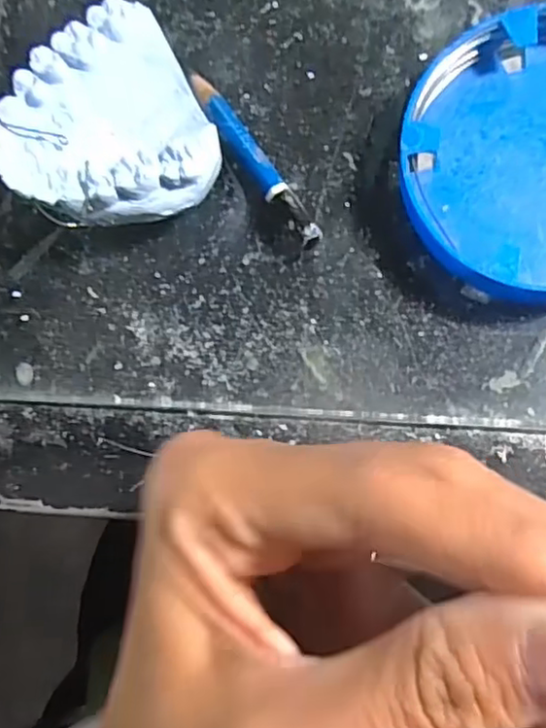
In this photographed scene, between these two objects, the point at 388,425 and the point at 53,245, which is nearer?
the point at 388,425

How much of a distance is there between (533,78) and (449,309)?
2.83 inches

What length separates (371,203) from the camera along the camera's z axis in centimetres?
19.1

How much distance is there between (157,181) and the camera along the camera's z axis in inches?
7.02

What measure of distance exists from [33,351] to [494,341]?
0.137 meters

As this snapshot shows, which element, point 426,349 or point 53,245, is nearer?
point 426,349

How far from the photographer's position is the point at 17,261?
206mm

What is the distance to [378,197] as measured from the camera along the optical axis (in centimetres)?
19.1

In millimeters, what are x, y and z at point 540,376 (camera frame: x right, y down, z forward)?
(75, 4, 177)

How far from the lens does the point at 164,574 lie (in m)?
0.116

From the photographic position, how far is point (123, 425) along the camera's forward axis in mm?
193

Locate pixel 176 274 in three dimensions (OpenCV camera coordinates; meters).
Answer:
(-0.030, -0.027, 0.200)

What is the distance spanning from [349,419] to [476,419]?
0.036 m

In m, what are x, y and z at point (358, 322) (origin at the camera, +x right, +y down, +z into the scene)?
(0.025, -0.012, 0.189)

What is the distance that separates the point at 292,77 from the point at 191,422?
0.110 m

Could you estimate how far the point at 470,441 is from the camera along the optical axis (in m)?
0.177

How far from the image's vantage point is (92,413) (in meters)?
0.195

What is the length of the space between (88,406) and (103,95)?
91mm

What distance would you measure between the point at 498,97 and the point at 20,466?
179 millimetres

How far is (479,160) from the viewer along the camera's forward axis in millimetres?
186
